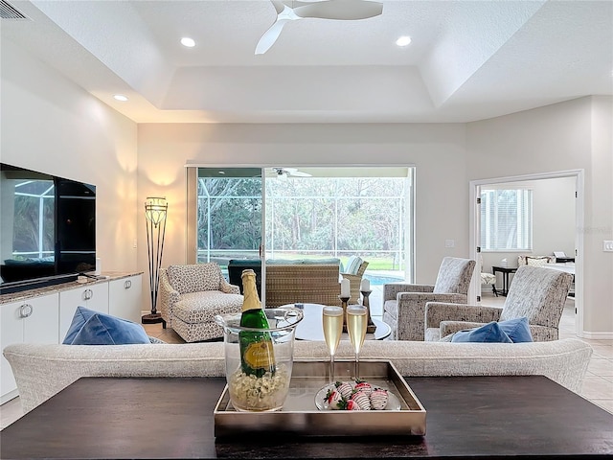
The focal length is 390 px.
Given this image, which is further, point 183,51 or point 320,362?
point 183,51

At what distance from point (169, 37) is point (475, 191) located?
4183 millimetres

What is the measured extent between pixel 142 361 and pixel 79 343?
1.32ft

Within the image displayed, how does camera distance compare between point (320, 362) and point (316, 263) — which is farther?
point (316, 263)

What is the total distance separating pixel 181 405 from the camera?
3.24ft

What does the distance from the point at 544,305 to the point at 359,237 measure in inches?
240

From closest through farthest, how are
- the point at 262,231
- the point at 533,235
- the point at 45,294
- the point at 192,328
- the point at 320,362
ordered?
the point at 320,362 → the point at 45,294 → the point at 192,328 → the point at 262,231 → the point at 533,235

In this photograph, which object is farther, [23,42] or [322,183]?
[322,183]

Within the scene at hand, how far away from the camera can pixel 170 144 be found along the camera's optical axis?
212 inches

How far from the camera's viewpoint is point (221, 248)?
17.7 feet

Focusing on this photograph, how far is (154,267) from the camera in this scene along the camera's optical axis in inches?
212

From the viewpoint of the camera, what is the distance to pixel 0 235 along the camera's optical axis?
268cm

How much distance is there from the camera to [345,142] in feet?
17.6

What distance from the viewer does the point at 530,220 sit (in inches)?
298

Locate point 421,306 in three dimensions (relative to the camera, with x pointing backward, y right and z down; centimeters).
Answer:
(-358, 106, 70)

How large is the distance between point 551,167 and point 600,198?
606 millimetres

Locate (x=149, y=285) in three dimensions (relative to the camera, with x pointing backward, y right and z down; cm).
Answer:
(-539, -217, 76)

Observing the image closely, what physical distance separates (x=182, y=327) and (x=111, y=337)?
2.66 meters

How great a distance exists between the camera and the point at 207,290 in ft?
15.5

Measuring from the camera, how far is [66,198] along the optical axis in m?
3.46

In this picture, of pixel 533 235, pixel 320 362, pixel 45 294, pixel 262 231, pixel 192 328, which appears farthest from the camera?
pixel 533 235

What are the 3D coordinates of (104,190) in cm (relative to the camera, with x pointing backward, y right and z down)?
(-458, -237, -47)

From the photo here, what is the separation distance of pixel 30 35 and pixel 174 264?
2964mm
